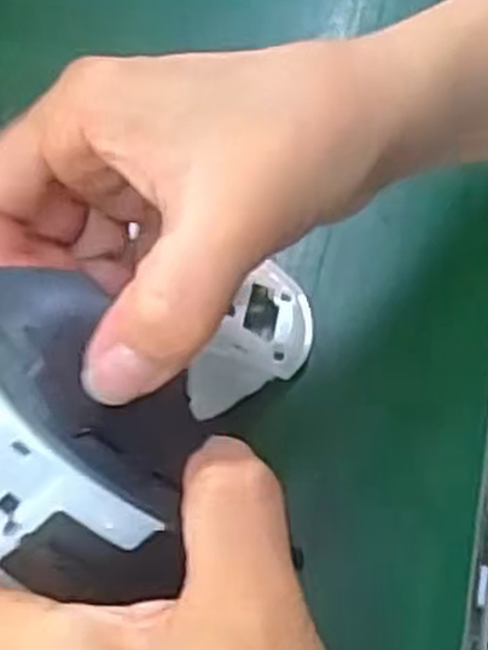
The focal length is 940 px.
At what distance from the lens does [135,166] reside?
0.218m

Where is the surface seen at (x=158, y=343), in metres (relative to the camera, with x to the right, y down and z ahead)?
(-0.018, 0.004, 0.199)

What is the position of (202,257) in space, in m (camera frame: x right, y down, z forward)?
(-0.009, -0.014, 0.200)

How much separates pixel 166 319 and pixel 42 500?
0.048 metres

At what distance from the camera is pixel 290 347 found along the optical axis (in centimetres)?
32.5

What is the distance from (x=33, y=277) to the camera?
0.211 metres

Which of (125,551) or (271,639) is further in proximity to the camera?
(125,551)

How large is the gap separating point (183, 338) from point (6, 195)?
0.210 ft

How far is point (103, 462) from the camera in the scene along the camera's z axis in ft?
0.661

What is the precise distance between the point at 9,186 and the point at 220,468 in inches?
3.44

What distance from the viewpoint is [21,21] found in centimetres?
41.9

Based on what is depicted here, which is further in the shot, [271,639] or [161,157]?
[161,157]

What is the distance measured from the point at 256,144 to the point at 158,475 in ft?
0.254

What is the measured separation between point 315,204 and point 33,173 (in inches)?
2.73

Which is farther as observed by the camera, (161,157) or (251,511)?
(161,157)

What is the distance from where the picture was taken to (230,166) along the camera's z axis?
0.683ft

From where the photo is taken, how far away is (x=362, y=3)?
0.417m

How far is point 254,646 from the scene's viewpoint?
0.185 m

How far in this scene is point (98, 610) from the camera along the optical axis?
200 millimetres

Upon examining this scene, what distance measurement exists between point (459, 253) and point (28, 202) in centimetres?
18.9

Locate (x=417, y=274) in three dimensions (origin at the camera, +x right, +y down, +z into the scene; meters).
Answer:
(0.065, -0.019, 0.355)
